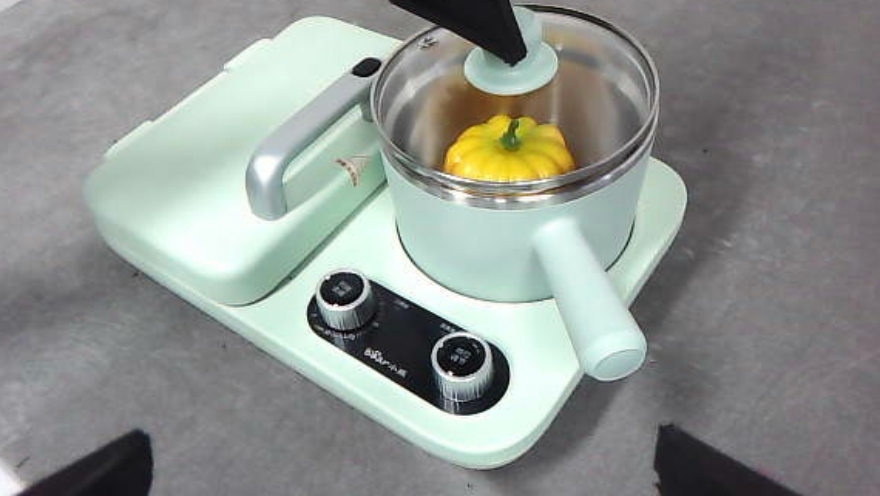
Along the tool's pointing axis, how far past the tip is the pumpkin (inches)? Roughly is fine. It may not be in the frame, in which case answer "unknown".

approx. 12 inches

